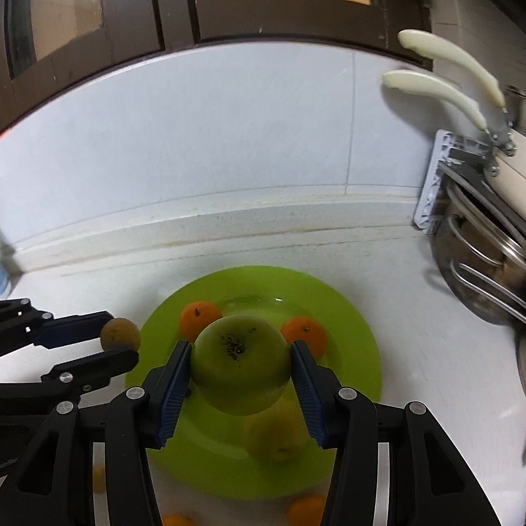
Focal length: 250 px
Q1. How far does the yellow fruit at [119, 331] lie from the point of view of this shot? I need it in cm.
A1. Its depth is about 13.9 centimeters.

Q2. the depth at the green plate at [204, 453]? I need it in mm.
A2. Around 153 millimeters.

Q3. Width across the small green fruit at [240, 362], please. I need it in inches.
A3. Close to 1.8 inches.

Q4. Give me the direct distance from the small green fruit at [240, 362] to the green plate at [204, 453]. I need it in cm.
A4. I get 11.2 centimeters.

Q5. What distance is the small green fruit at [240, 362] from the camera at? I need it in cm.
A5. Close to 10.2 centimeters.

